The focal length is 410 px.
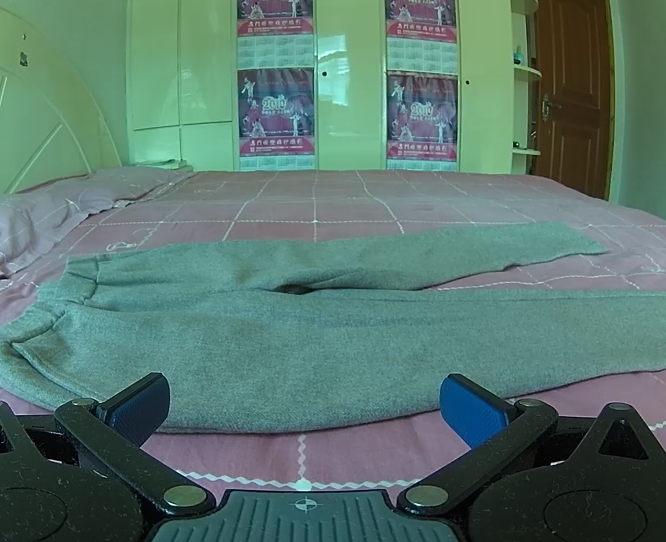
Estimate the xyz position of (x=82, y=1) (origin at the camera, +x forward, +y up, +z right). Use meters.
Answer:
(1.202, 1.133, -1.010)

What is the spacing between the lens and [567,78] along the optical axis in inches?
92.76

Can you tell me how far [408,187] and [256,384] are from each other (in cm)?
96.3

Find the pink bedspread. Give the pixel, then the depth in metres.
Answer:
(306, 454), 0.220 metres

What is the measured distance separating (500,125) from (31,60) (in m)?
2.188

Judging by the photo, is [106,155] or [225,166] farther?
[225,166]

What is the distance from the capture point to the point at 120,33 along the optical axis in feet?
5.348

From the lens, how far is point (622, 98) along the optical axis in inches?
95.62

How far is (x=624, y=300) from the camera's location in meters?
0.395

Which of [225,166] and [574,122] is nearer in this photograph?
[225,166]

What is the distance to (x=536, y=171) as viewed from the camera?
2568 millimetres

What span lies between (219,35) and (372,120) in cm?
88.9

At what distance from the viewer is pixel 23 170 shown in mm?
999

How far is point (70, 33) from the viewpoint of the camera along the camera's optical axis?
3.847 feet

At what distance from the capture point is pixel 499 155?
2098 mm

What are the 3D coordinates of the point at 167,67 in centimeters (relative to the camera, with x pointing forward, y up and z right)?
(180.2, 104.4, -82.3)

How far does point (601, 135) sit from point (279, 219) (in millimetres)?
2959

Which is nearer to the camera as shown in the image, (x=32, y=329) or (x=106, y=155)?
(x=32, y=329)
